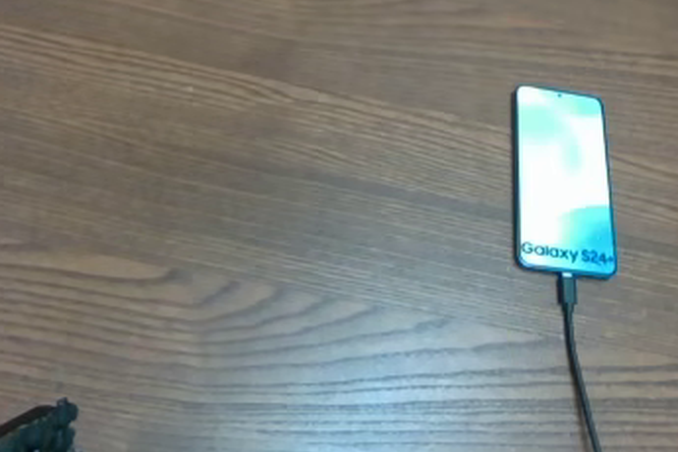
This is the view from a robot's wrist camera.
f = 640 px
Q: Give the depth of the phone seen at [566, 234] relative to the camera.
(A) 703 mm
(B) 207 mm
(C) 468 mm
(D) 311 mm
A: (C) 468 mm
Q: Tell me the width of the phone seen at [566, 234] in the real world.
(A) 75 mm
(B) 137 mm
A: (A) 75 mm
